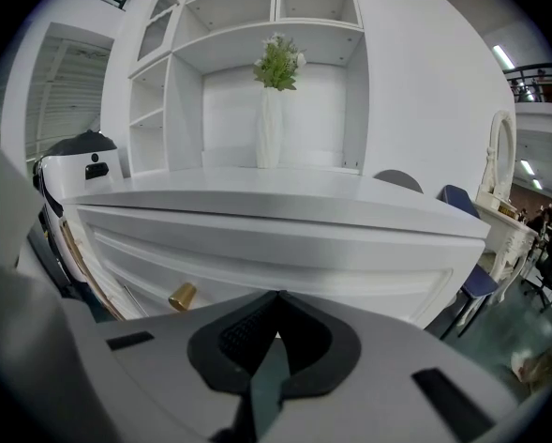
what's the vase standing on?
The vase is on the white countertop, in front of the open shelving.
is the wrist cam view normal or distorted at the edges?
Distorted, fisheye-style with dark corners
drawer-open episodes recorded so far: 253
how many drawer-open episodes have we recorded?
We've recorded 253 drawer-open episodes so far.
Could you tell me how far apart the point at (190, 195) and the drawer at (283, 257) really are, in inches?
Around 3.3 inches.
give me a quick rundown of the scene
A black and grey gripper is in front of a white cabinet with a gold-coloured knob, and a white vase of greenery and flowers stands on top. There's open white shelving behind it and a white and black machine on the left. On the right are a dark blue chair and an ornate white vanity with a mirror, with a larger room beyond.
